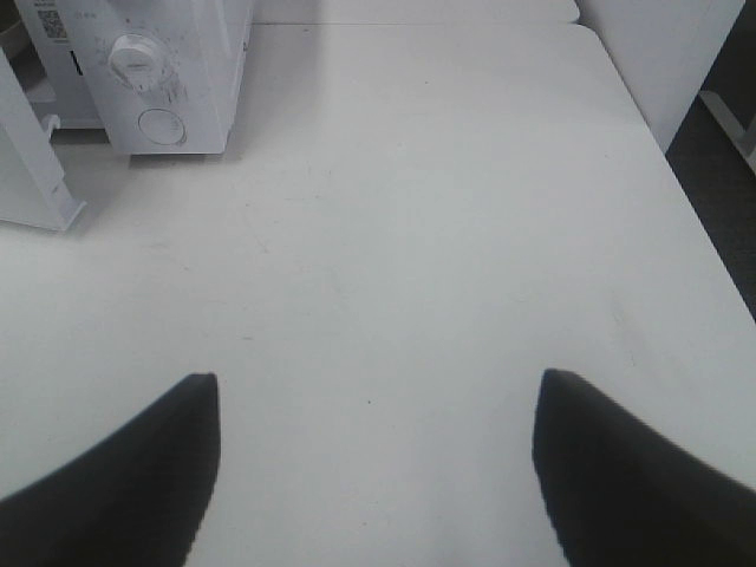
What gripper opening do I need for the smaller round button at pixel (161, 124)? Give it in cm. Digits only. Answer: 3.5
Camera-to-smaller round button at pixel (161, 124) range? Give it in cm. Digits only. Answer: 48.1
